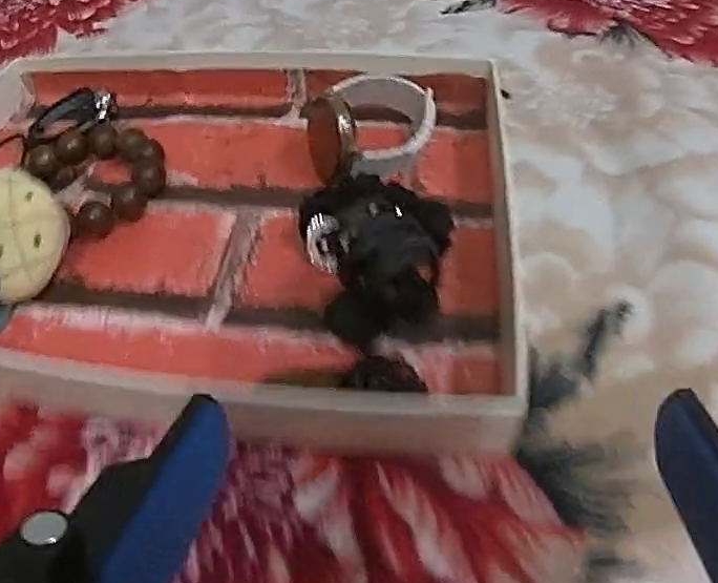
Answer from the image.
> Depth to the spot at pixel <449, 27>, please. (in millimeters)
about 451 millimeters
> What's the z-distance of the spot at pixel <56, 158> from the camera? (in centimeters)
about 33.8 centimeters
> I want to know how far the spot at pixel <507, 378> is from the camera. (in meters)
about 0.216 meters
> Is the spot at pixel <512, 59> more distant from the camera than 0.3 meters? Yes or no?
yes
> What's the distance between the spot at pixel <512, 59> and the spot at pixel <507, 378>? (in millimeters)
about 278 millimeters
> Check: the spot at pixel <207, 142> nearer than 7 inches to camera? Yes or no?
no
